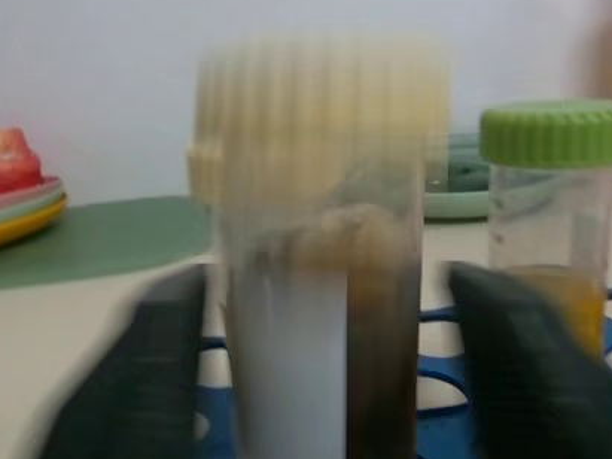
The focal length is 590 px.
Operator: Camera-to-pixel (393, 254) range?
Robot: Approximately 8.4 cm.
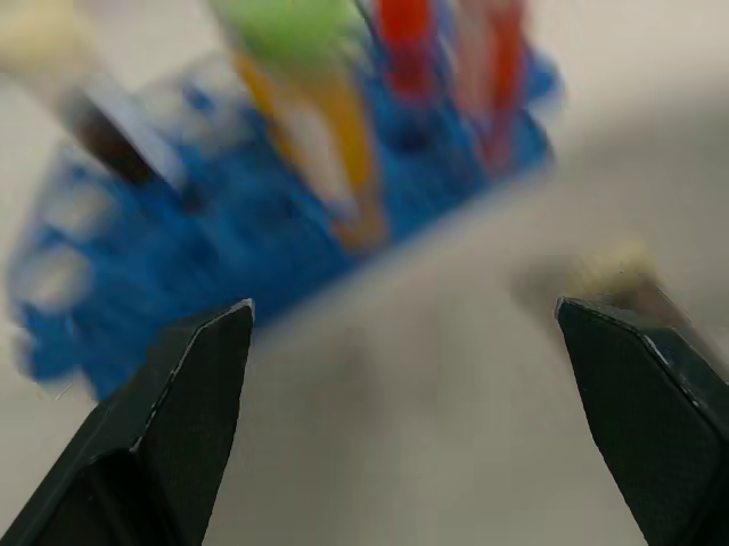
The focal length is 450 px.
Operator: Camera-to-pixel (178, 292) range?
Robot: Approximately 17.5 cm.
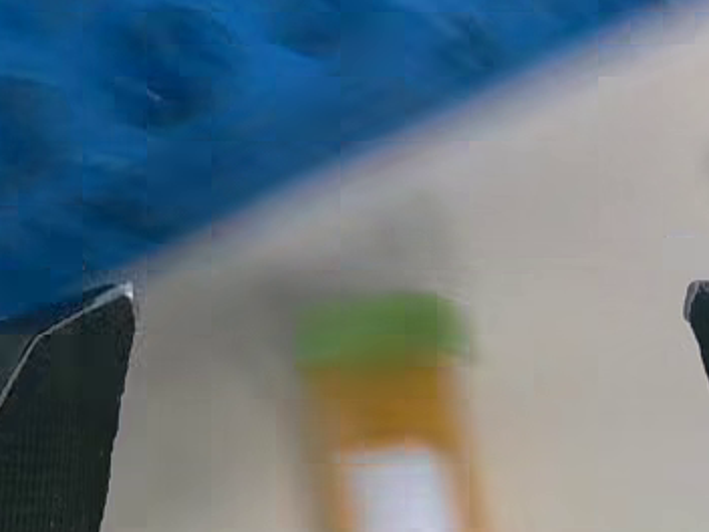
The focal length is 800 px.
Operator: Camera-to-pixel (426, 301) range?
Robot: Approximately 18.0 cm.
